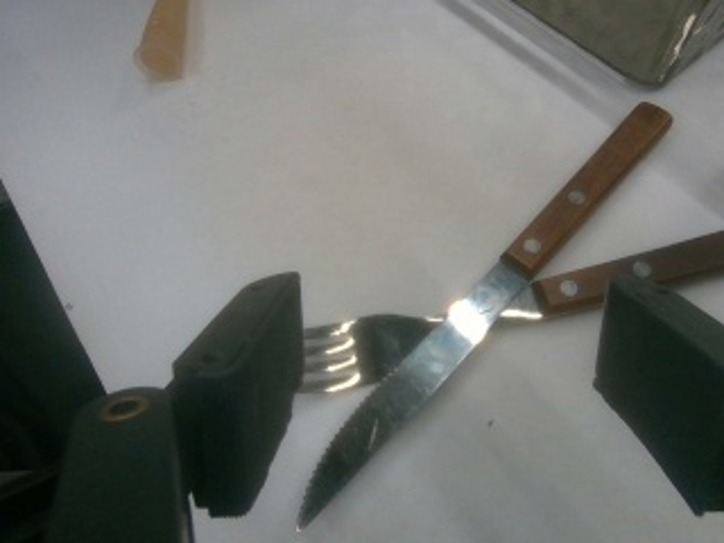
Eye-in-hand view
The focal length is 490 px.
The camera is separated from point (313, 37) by 9.8 in.
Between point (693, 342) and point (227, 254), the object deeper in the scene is point (227, 254).
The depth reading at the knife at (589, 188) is 7.0 in.
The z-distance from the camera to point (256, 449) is 3.0 in.
